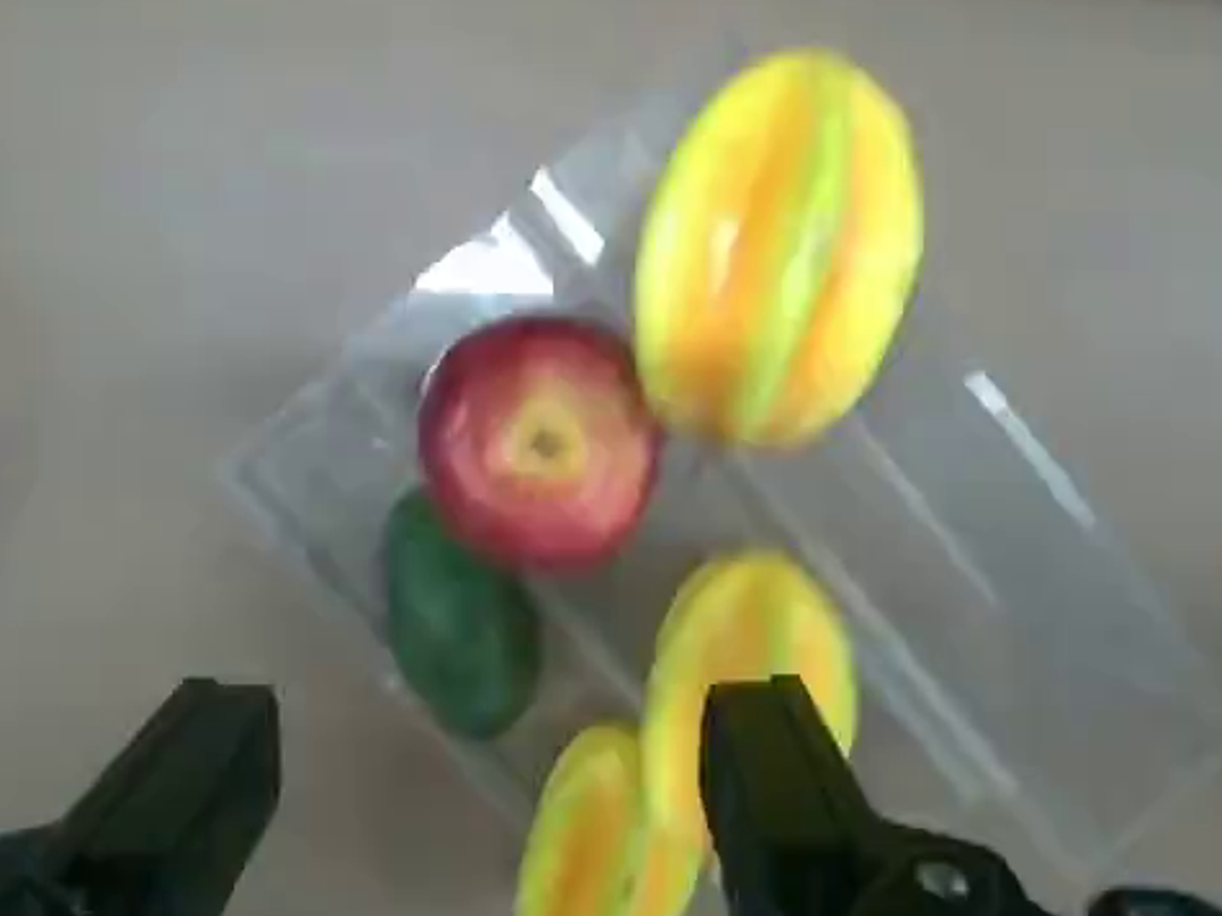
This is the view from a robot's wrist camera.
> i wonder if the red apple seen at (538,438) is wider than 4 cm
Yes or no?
Yes.
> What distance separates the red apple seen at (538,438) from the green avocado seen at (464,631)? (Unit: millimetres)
114
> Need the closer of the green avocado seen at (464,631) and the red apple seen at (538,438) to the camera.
red apple
